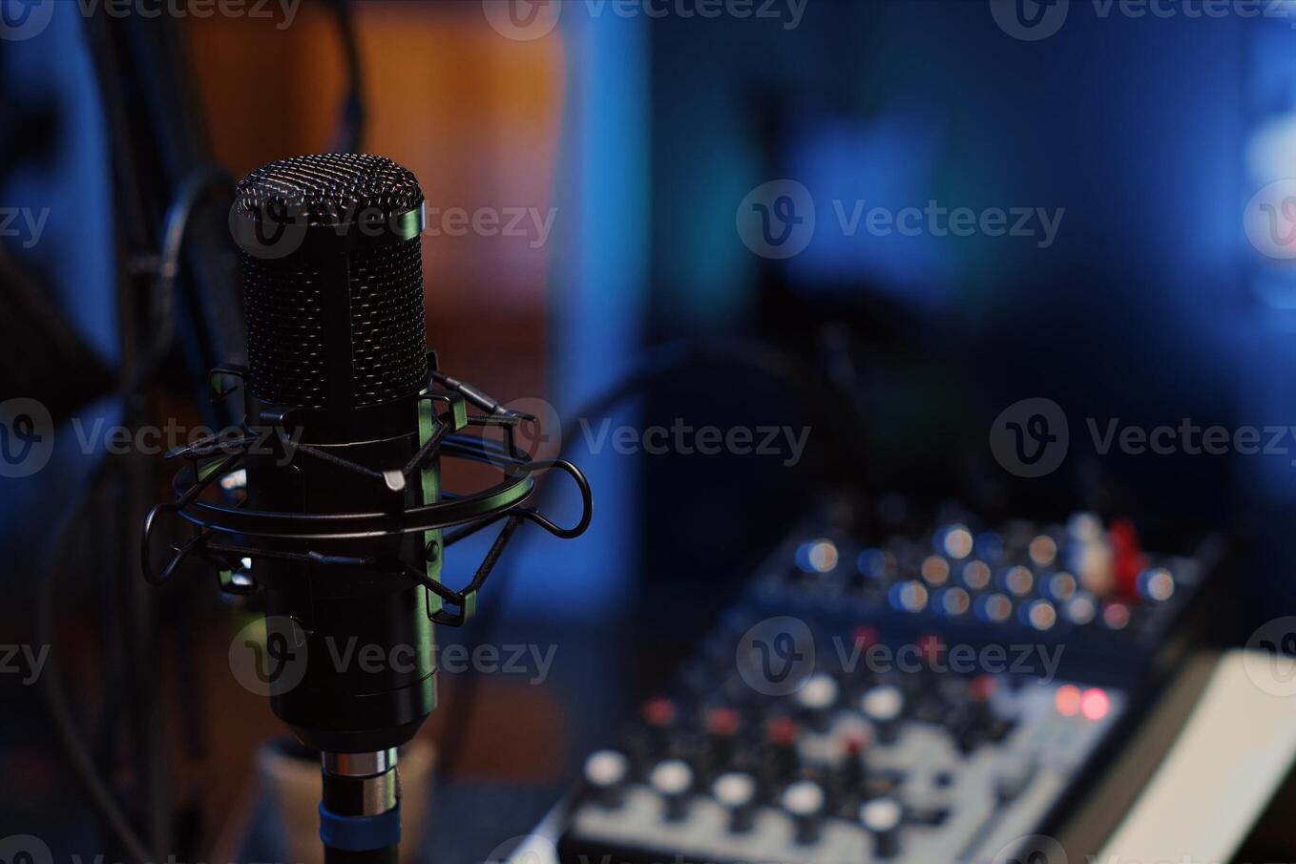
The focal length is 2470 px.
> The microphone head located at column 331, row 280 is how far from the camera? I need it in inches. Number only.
23.9
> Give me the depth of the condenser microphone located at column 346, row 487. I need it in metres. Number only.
0.616
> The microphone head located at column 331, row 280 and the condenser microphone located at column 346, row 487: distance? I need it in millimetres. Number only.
52
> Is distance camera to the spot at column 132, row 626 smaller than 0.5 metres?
no
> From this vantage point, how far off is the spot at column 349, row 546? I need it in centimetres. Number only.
61.1
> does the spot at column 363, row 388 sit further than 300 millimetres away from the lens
yes
